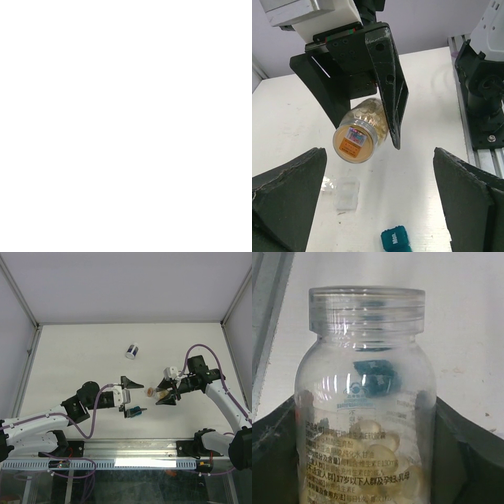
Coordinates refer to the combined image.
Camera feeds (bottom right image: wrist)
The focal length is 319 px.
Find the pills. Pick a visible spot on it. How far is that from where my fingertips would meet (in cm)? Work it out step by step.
Where the fingertips would meet: pixel (366, 398), depth ≈ 14.9 cm
Pills: pixel (376, 488), depth ≈ 9.7 cm
Forward = object depth - fingertip depth = 9.7 - 14.9 = -5.2 cm
Right of the fingertips ≈ 0.4 cm
Down from the fingertips ≈ 2.2 cm
Straight-line distance = √(forward² + right² + down²) = √((-5.2)² + 0.4² + 2.2²) = 5.7 cm
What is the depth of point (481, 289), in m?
0.370
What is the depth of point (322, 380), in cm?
9.9
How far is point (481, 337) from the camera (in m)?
0.346
